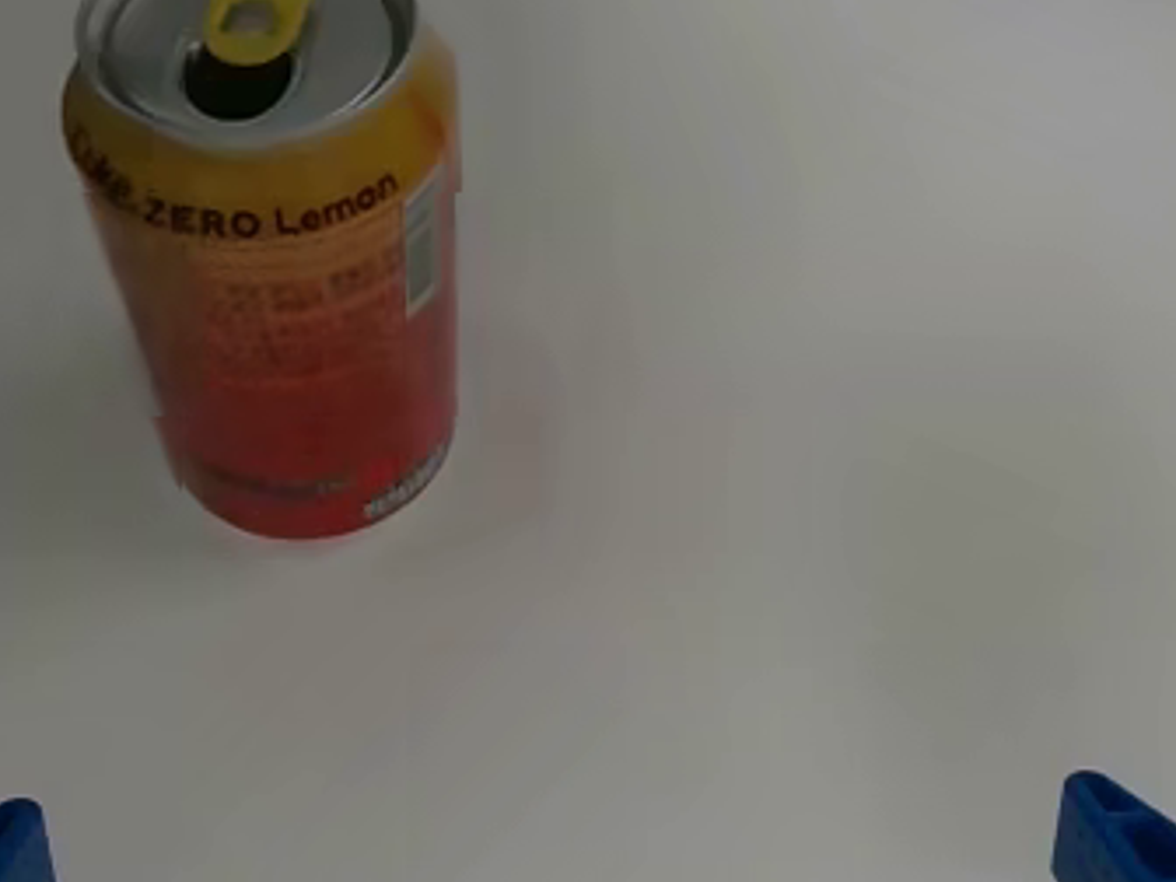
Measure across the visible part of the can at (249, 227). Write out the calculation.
True size: about 6.0 cm
Endpoints: (99, 227), (453, 227)
Apparent size = 453 - 99 = 354 px
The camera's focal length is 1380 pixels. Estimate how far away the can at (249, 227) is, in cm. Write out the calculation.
Depth = focal length * true size / apparent size = 1380 * 6.0 / 354 = 23.4 cm
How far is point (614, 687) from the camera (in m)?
0.290
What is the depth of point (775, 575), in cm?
30.9
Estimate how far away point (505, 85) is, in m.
0.386
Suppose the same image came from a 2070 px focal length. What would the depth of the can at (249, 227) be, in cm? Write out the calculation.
Depth = focal length * true size / apparent size = 2070 * 6.0 / 354 = 35.1 cm
